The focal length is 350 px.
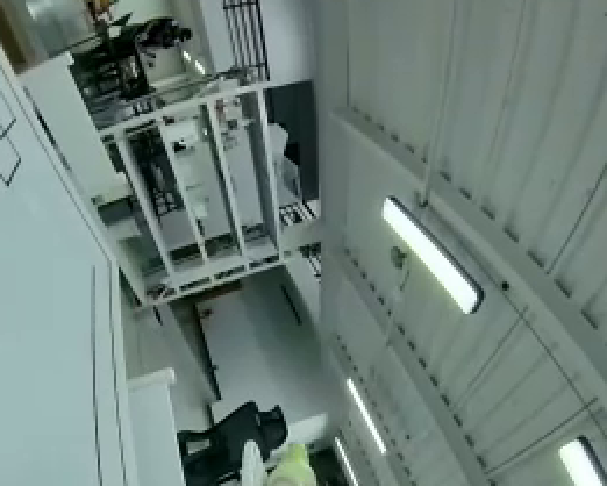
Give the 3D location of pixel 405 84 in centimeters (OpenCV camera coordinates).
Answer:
(83.2, -130.3, 297.5)

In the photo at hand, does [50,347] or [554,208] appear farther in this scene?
[554,208]

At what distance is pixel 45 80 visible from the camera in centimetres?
70.6

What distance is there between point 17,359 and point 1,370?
38 mm

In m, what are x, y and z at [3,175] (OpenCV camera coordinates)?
(-0.401, -0.125, 0.404)

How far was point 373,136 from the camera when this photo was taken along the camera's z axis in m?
3.421

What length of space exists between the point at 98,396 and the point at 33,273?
0.214 metres

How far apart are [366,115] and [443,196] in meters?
1.317

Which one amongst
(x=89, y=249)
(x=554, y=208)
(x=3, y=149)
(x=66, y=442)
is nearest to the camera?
(x=66, y=442)

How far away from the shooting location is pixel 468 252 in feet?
8.875

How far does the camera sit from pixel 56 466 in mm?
262

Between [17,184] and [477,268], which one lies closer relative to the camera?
[17,184]

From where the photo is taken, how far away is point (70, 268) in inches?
21.40

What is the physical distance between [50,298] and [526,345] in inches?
107.69

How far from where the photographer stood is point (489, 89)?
225.7cm

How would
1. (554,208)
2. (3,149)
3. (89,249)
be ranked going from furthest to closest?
(554,208) → (89,249) → (3,149)

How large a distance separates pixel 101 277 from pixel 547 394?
269.7cm

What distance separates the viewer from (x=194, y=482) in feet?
5.531

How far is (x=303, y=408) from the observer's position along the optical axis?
3431 mm

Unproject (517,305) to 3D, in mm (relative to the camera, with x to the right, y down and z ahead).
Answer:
(1487, 349, 2322)

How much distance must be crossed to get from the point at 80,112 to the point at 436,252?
2.332m

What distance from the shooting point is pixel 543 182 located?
2.046 metres

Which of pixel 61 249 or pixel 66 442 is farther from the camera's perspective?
pixel 61 249
